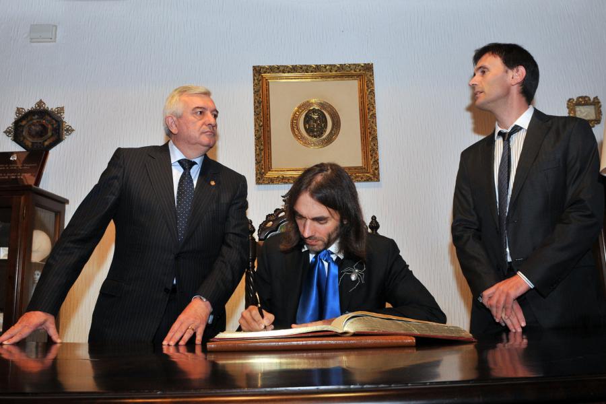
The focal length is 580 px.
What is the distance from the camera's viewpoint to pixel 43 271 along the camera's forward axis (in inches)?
92.4

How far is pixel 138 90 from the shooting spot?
4141 mm

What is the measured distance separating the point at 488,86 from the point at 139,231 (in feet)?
5.99

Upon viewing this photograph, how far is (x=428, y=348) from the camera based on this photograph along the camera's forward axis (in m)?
1.38

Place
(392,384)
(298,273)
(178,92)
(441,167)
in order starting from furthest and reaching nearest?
(441,167), (178,92), (298,273), (392,384)

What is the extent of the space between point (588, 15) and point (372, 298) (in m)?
3.14

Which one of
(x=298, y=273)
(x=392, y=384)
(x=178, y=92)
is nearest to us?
(x=392, y=384)

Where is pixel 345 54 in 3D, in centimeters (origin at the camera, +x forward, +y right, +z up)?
(420, 30, 107)

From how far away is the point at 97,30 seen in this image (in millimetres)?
4195

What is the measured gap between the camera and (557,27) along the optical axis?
4.24 meters

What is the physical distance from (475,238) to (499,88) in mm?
783

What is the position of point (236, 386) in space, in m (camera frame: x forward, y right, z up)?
(0.86, -0.10, -0.27)

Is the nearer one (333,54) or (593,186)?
(593,186)

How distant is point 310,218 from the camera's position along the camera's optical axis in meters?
2.37

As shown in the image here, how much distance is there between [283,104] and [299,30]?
1.85 feet

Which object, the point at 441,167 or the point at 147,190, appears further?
the point at 441,167

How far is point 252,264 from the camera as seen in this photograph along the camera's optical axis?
3215 mm

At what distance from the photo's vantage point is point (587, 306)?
7.93ft

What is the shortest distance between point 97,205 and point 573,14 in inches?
142

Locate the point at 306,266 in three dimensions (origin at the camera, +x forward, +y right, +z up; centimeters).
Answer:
(245, 1, -27)

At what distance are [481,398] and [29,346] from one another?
4.70 feet

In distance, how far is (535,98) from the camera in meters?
4.20
